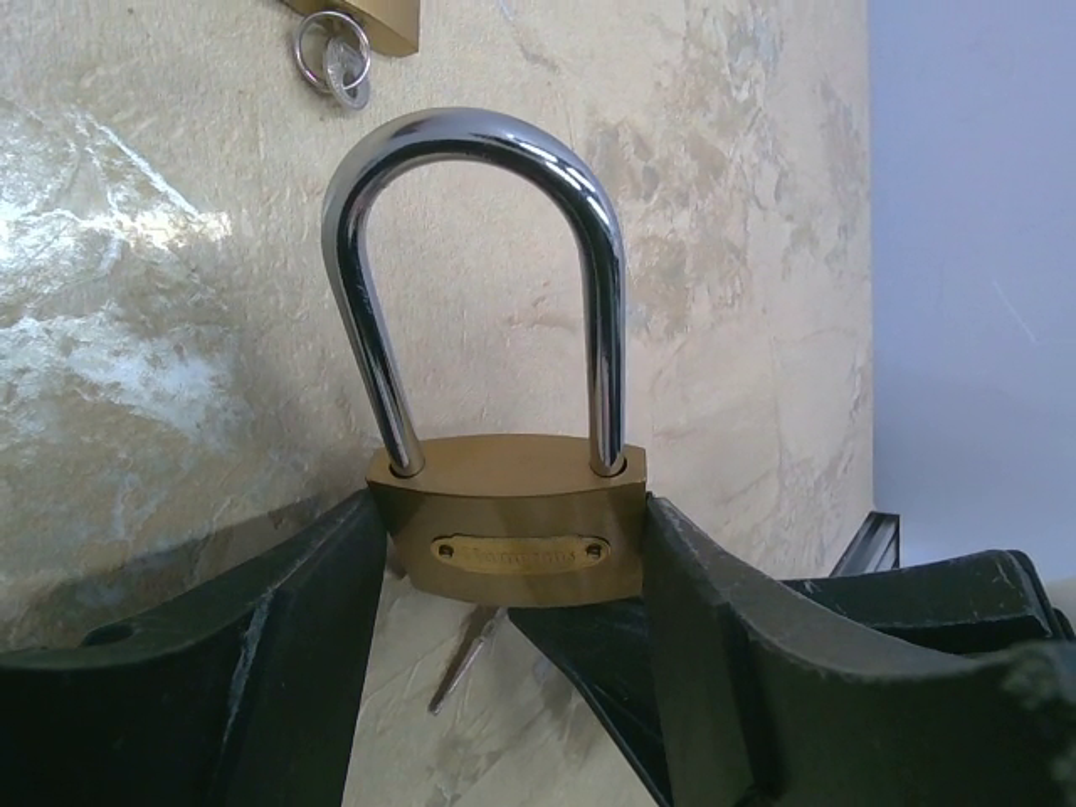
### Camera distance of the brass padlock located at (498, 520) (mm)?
131 mm

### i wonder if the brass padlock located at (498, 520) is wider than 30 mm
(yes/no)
yes

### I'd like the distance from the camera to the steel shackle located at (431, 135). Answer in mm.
91 mm

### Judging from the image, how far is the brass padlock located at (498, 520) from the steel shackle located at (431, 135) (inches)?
2.9 in

